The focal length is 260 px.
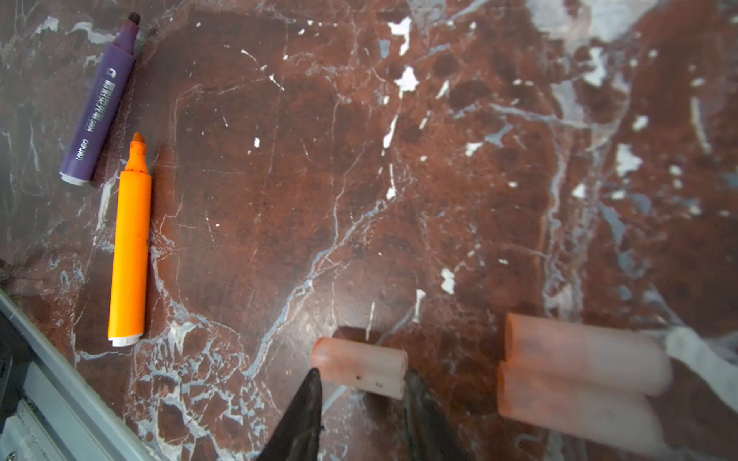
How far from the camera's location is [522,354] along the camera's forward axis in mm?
82

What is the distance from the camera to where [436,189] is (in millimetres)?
105

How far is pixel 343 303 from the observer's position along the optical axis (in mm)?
115

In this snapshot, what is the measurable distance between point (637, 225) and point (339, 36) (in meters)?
0.140

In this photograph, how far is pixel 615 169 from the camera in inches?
3.34

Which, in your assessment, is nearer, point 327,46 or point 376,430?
point 376,430

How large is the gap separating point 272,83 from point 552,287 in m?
0.157

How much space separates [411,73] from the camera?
0.113 meters

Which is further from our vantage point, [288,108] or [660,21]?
[288,108]

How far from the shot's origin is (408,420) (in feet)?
0.280

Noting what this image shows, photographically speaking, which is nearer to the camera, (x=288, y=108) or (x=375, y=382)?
(x=375, y=382)

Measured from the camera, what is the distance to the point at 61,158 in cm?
22.1

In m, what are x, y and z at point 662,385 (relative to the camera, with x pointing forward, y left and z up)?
(0.069, -0.081, -0.038)

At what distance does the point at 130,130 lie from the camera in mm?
187

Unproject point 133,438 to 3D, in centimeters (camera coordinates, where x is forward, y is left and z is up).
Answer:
(15.7, 13.6, -11.6)

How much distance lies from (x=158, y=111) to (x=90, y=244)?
10.7 cm

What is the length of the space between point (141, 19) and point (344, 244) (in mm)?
233

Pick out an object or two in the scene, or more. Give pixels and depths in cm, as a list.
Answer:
- uncapped orange pen (130,247): 15.7 cm
- uncapped purple pen (102,100): 18.5 cm
- pale pinkish pen cap (359,367): 9.6 cm
